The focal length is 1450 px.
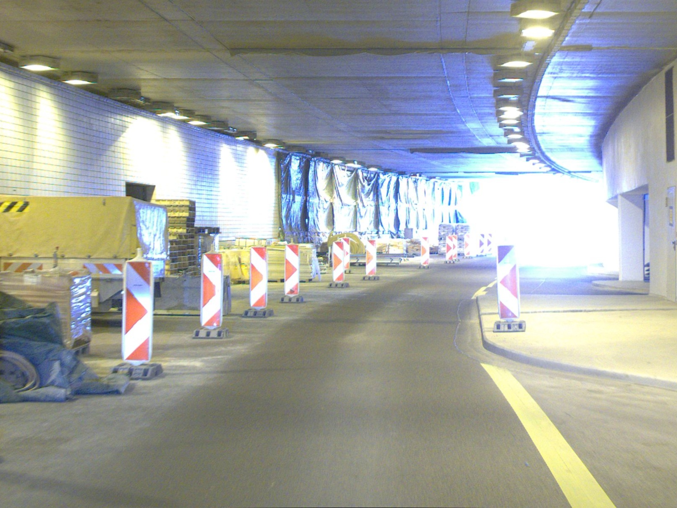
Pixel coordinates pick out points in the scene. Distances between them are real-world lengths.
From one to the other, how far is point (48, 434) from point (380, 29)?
466 inches

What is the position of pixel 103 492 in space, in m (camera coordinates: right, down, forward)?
(-1.37, 1.37, 8.45)

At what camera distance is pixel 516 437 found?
10.8 metres

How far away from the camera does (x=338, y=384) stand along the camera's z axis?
14.4m

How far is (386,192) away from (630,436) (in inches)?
2453

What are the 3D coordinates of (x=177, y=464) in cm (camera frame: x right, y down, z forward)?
(-105, 136, 941)

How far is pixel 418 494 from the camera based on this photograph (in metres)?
8.53

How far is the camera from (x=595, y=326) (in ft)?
67.2

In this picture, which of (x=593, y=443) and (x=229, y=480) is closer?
(x=229, y=480)

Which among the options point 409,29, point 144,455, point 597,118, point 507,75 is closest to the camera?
point 144,455

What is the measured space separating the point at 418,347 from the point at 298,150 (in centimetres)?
3522

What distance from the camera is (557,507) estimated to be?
807cm

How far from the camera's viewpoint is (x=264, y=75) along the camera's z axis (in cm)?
2806

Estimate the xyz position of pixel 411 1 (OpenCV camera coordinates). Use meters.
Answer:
(0.93, -3.22, 18.56)

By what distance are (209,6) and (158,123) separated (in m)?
16.7

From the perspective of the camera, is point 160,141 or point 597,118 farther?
point 597,118

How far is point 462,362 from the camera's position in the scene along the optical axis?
55.7ft

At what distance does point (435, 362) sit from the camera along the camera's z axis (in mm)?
16791

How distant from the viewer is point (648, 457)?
986 cm

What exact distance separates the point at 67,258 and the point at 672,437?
11.4m

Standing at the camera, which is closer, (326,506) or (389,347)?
(326,506)

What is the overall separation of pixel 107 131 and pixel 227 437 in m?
21.3

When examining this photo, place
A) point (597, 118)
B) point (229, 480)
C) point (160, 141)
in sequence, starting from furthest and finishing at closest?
point (597, 118) → point (160, 141) → point (229, 480)
